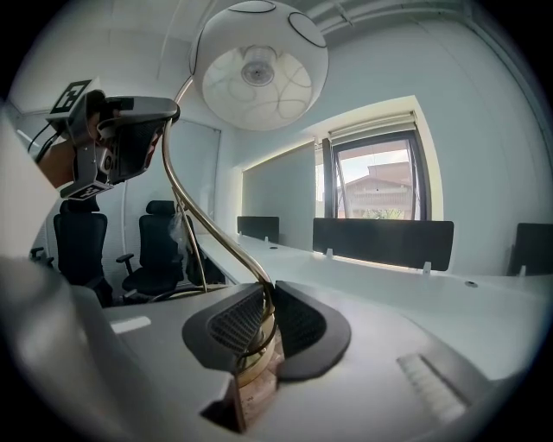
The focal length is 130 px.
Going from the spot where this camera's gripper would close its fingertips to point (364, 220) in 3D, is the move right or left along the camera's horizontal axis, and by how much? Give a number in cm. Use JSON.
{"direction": "right", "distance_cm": 47.7}

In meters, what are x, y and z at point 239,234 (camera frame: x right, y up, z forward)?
(-0.479, -0.194, 1.653)

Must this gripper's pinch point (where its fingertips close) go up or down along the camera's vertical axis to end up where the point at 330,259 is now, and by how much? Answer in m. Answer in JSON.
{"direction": "down", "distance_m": 0.194}

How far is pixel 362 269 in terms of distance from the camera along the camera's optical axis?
559 millimetres

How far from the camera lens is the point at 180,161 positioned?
138.1cm

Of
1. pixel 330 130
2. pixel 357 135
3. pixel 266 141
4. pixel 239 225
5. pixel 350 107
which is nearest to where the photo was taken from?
pixel 350 107

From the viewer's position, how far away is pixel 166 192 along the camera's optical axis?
1.29 metres

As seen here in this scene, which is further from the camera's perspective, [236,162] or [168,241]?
[236,162]

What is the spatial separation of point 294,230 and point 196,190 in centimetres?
137.3

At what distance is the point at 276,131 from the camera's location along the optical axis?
3.928ft

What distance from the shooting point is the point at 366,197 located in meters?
0.92

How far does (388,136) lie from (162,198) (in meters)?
2.33

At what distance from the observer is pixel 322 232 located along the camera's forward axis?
82.0cm

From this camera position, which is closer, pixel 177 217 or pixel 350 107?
pixel 350 107

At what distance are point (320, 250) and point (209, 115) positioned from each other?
229.7 centimetres

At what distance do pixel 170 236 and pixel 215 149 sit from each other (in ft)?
4.47

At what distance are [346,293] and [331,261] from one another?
358mm

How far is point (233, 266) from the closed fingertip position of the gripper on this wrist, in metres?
0.59

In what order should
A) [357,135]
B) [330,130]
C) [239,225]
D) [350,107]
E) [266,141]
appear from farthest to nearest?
1. [239,225]
2. [266,141]
3. [330,130]
4. [357,135]
5. [350,107]

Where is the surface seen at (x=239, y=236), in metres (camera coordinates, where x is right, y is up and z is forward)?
(-0.438, -0.208, 1.510)

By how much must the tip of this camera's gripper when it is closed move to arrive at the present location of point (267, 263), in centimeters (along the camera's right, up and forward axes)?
(-4.3, -18.6, 57.6)

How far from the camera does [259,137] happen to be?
1.41 m

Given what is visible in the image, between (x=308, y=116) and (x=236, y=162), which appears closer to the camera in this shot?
(x=308, y=116)

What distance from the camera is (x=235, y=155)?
1837mm

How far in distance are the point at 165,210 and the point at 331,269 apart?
163.7 centimetres

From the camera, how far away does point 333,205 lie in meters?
1.07

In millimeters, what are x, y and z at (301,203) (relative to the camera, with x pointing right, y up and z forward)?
(232, 149, 1183)
